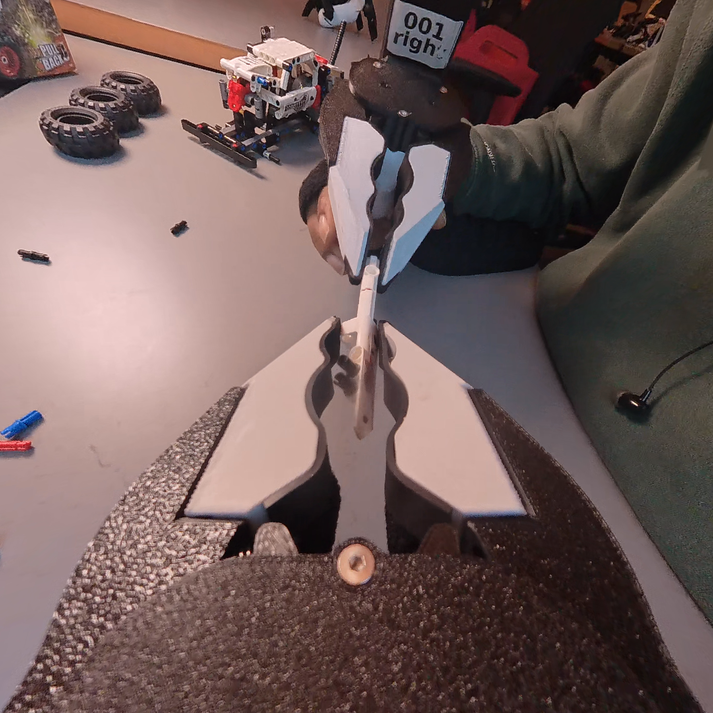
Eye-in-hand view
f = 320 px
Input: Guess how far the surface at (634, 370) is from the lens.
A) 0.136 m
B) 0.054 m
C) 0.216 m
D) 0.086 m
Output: C)
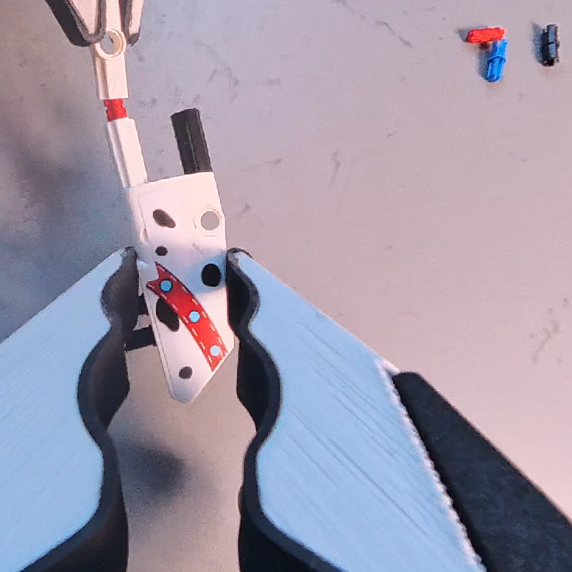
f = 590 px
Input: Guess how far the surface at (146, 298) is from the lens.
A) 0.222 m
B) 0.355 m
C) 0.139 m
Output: C)
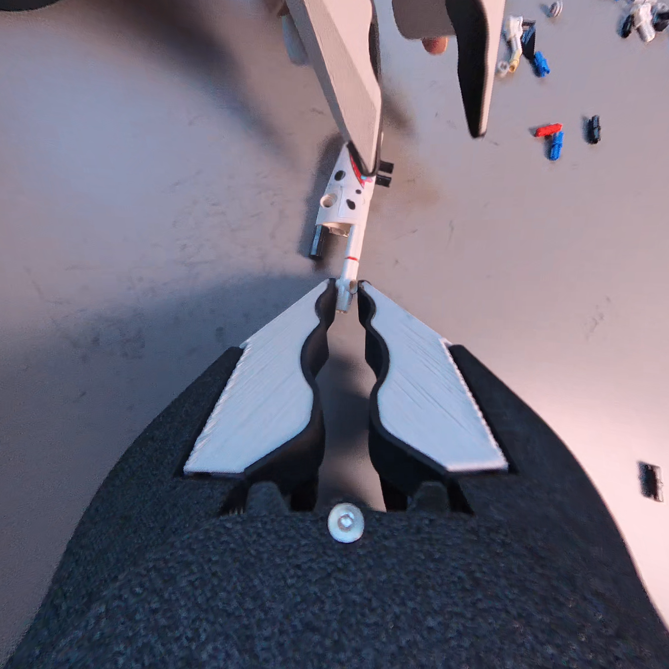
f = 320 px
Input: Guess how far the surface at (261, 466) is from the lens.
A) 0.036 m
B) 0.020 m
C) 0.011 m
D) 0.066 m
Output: D)
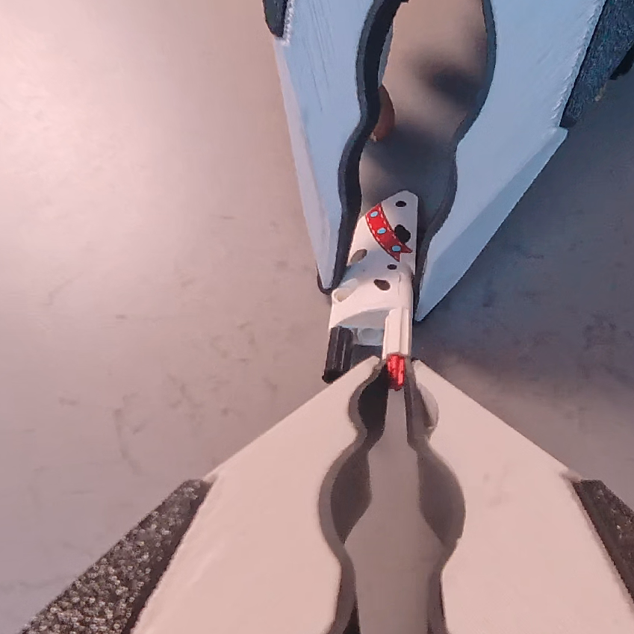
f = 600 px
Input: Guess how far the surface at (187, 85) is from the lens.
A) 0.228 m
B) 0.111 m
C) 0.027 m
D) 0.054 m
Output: A)
